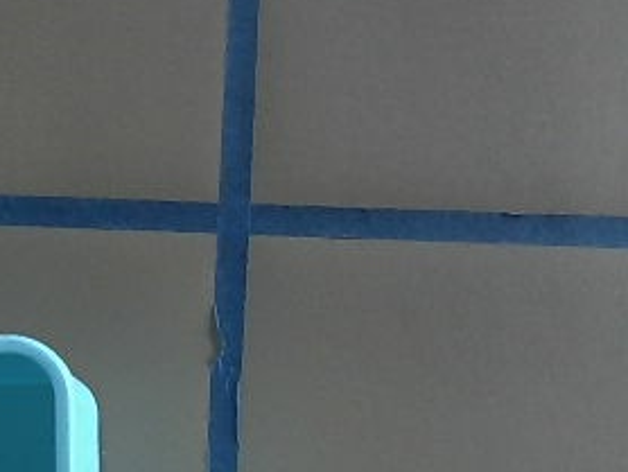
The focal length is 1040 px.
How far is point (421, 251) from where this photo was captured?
13.66 inches

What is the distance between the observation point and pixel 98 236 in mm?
340

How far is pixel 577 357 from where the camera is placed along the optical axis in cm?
34.6

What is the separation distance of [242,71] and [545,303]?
12.5cm

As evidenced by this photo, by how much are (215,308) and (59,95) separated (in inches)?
3.44

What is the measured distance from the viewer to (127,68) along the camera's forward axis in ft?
1.144

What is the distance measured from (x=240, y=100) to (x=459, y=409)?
0.124 meters

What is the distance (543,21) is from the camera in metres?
0.360

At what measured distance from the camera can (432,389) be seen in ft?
1.119

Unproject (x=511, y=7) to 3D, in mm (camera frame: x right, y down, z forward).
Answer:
(64, -74, 360)

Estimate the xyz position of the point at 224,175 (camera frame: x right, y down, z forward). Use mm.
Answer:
(-29, -20, 346)

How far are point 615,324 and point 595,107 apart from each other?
2.81 inches

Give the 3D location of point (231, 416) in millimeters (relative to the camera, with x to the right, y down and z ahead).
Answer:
(-27, 59, 335)

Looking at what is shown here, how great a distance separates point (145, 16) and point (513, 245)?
0.467 feet

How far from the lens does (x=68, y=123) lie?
0.345 m

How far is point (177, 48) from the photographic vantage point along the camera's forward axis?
351mm

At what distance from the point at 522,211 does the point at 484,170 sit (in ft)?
0.060

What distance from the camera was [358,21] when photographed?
35.6 centimetres
